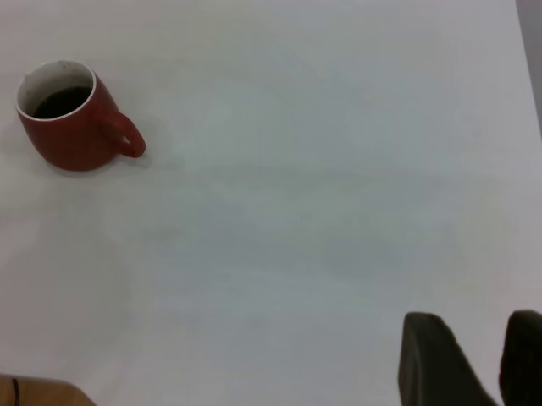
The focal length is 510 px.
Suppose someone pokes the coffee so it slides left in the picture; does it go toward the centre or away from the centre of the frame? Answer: away from the centre
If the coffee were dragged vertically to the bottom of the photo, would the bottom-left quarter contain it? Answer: yes
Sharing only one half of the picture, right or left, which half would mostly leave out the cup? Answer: right
